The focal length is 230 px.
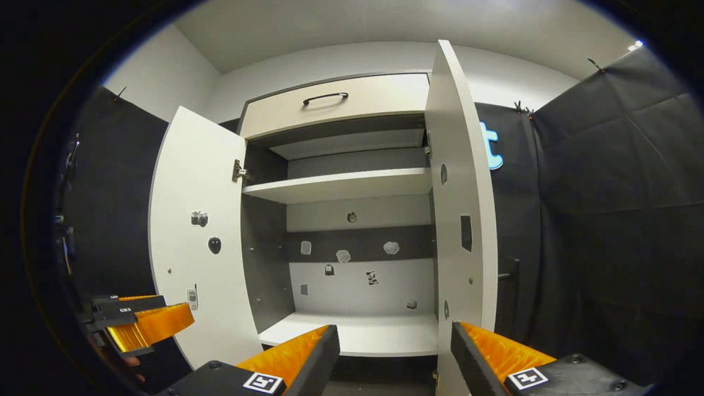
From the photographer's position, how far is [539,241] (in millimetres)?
227

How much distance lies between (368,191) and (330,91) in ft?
0.31

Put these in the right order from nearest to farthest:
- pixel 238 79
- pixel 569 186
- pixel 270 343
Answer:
pixel 270 343 → pixel 569 186 → pixel 238 79

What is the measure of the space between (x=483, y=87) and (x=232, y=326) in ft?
1.60

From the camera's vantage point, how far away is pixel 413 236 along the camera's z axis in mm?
197

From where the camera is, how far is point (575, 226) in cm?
16.5

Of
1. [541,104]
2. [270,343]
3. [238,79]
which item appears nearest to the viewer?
[270,343]

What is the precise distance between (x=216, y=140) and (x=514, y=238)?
336mm

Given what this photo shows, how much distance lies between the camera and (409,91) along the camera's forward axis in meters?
0.14

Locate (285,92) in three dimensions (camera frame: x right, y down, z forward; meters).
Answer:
(-0.056, -0.096, 0.159)

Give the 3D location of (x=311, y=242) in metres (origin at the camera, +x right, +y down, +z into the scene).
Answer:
(-0.040, 0.048, 0.215)

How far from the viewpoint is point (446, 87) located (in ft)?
0.21

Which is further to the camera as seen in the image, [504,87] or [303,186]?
[504,87]

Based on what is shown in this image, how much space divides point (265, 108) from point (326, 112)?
0.05m

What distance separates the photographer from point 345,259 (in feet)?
0.67

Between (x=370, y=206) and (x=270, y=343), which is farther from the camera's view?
(x=370, y=206)

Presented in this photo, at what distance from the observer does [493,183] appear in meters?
0.26

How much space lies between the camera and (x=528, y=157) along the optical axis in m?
0.26

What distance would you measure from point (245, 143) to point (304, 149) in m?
0.06

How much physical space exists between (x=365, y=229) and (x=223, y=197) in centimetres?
12.8

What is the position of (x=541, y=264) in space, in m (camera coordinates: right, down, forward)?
(0.255, 0.096, 0.216)

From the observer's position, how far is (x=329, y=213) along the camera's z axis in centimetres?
21.8

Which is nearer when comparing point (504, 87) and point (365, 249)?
point (365, 249)
